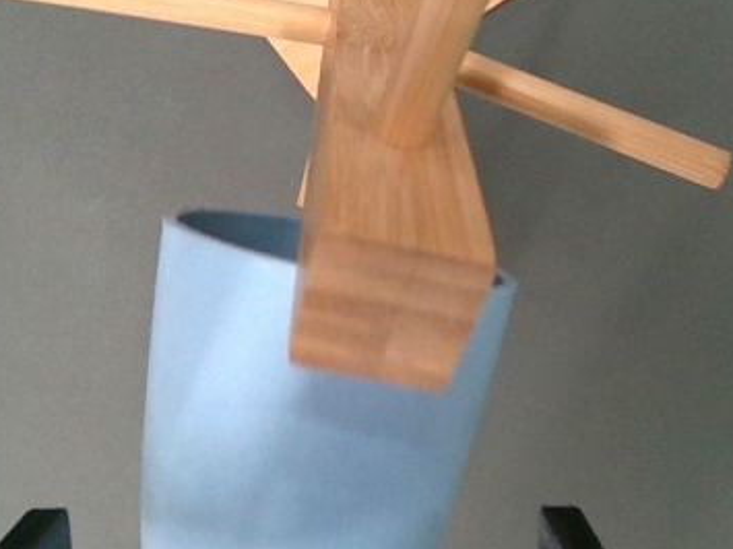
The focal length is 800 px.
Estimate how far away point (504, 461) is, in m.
0.617
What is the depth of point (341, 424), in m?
0.154
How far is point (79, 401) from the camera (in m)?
0.592
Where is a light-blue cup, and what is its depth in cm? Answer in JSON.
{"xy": [302, 483], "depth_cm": 15.7}
